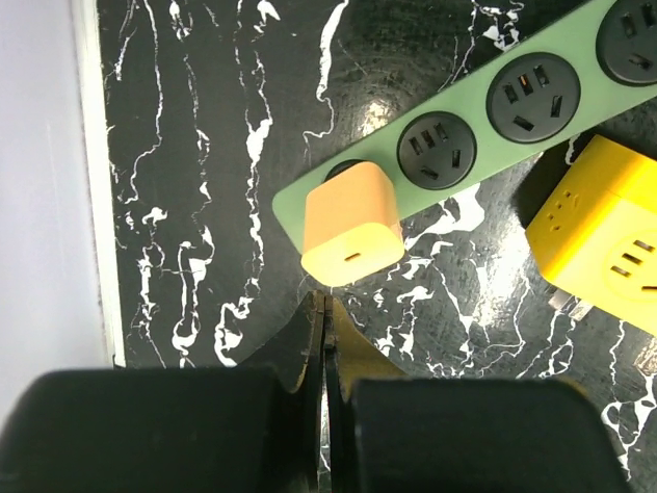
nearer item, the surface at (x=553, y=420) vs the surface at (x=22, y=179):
surface at (x=553, y=420)
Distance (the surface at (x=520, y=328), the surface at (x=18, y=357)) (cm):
39
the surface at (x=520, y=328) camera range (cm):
24
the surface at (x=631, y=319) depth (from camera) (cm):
16
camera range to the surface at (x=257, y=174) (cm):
25
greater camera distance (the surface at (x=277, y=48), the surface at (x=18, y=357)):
surface at (x=18, y=357)
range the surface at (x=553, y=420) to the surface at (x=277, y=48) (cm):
23
